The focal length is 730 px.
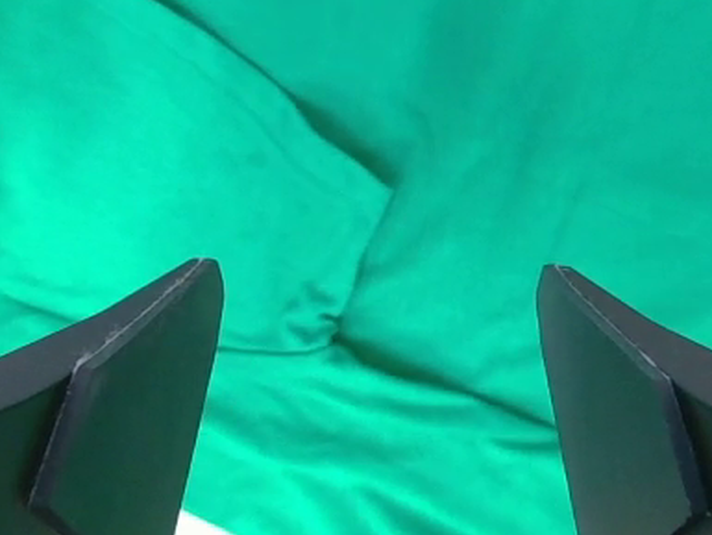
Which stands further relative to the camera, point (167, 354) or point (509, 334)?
point (509, 334)

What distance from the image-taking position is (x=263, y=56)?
0.28 metres

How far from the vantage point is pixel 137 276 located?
33.4 centimetres

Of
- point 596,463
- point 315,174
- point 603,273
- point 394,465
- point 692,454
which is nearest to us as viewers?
point 692,454

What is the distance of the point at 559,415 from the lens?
136 millimetres

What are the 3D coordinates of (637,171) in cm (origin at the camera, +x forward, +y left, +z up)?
(24.6, -9.8, 3.3)

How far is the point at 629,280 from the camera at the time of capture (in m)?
0.26

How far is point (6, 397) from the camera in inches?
3.21

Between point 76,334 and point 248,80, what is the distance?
20.1 cm

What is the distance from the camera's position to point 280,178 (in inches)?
11.51

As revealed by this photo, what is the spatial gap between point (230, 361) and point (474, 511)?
0.396 feet

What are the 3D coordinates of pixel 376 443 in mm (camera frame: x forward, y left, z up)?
(310, -9, -73)

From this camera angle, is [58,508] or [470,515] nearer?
[58,508]

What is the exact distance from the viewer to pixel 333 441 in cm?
31.8

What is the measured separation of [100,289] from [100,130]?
74mm

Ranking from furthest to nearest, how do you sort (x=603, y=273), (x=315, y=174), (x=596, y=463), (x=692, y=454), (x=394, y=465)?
1. (x=394, y=465)
2. (x=315, y=174)
3. (x=603, y=273)
4. (x=596, y=463)
5. (x=692, y=454)

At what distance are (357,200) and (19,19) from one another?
17.6 centimetres

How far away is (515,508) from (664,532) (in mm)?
222

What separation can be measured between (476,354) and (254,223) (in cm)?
10.5

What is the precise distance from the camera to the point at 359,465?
316 mm

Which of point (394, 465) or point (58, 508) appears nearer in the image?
point (58, 508)

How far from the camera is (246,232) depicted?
1.003 feet

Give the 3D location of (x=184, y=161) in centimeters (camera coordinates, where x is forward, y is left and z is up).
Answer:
(30.8, 7.3, 4.5)
